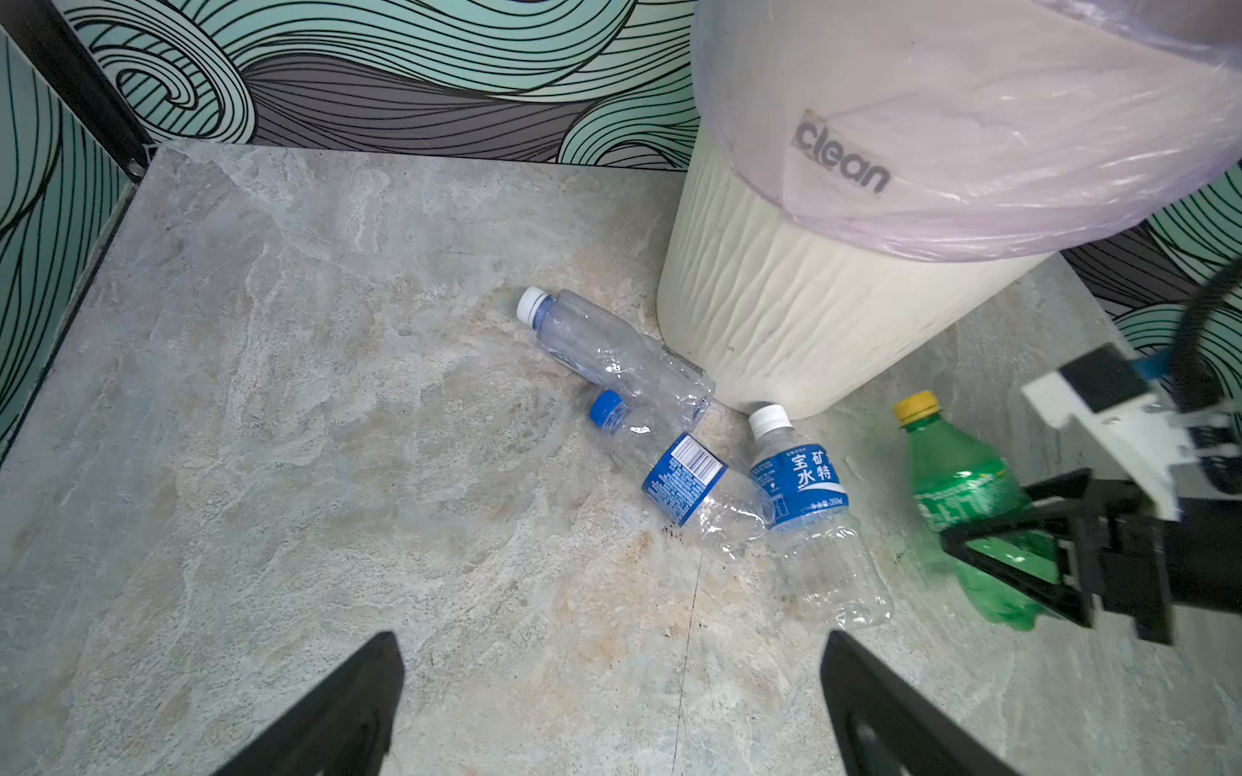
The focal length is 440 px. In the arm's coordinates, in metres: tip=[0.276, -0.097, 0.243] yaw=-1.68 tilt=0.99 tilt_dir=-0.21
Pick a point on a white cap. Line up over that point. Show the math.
White cap: pixel (770, 418)
Where the gripper would land: (555, 660)
Error right in the image ≈ 0.165 m
Error up in the image ≈ 0.161 m
Image right, in the arm's axes = (cos(yaw), sin(yaw)) = (cos(-1.68), sin(-1.68)) = (-0.109, -0.994)
Image up, in the arm's axes = (-sin(yaw), cos(yaw)) = (0.994, -0.109)
Move = error right * image right + error up * image up = 0.165 * (-0.109, -0.994) + 0.161 * (0.994, -0.109) = (0.142, -0.182) m
Target = tip + move = (0.276, -0.097) + (0.142, -0.182) = (0.418, -0.279) m
Length of the move = sqrt(0.142^2 + (-0.182)^2) = 0.231 m
Lined up already (within 0.02 m)? 0.231 >= 0.02, so no
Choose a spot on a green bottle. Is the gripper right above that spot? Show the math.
Green bottle: pixel (964, 483)
Where the gripper would land: (555, 660)
Error right in the image ≈ 0.278 m
Error up in the image ≈ 0.099 m
Image right, in the arm's axes = (cos(yaw), sin(yaw)) = (cos(-1.68), sin(-1.68)) = (-0.109, -0.994)
Image up, in the arm's axes = (-sin(yaw), cos(yaw)) = (0.994, -0.109)
Move = error right * image right + error up * image up = 0.278 * (-0.109, -0.994) + 0.099 * (0.994, -0.109) = (0.068, -0.287) m
Target = tip + move = (0.276, -0.097) + (0.068, -0.287) = (0.344, -0.384) m
Length of the move = sqrt(0.068^2 + (-0.287)^2) = 0.295 m
Lined up (within 0.02 m)? 0.295 >= 0.02, so no
